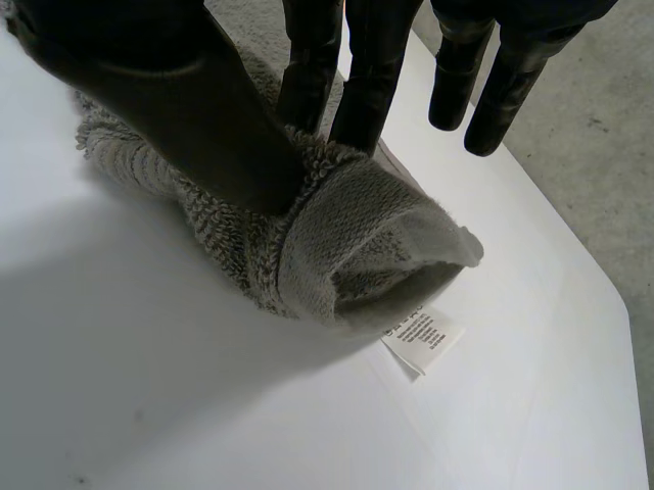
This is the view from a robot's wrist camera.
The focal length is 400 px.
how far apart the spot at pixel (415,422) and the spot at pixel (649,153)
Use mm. I get 553 millimetres.
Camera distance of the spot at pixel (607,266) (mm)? Looks like 589 millimetres.
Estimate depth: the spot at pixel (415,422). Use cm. 19 centimetres.
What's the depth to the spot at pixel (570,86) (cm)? The depth is 55 centimetres.
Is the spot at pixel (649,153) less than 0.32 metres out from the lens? No.
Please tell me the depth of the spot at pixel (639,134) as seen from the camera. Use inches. Roughly 21 inches from the viewpoint.
